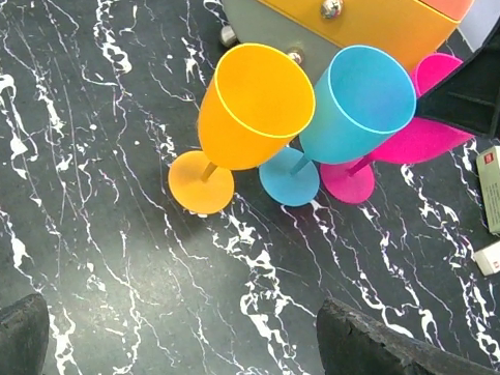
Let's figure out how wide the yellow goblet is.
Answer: 7.1 centimeters.
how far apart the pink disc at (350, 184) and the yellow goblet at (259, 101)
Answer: 20.5 centimeters.
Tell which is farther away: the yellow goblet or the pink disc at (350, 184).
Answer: The pink disc.
